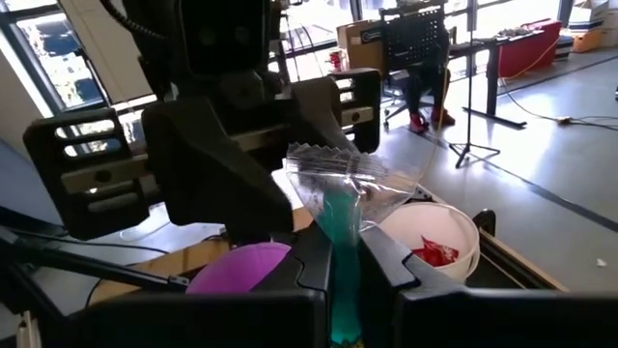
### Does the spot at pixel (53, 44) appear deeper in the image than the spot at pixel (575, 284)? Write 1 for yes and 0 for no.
1

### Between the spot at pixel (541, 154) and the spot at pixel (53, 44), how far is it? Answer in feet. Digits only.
13.4

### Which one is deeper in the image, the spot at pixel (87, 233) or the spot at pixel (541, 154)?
spot at pixel (541, 154)

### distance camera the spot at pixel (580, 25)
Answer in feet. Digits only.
12.5

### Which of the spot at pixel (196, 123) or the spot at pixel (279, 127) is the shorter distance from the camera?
spot at pixel (196, 123)

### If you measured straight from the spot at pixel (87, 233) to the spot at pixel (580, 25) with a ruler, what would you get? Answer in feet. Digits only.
17.4

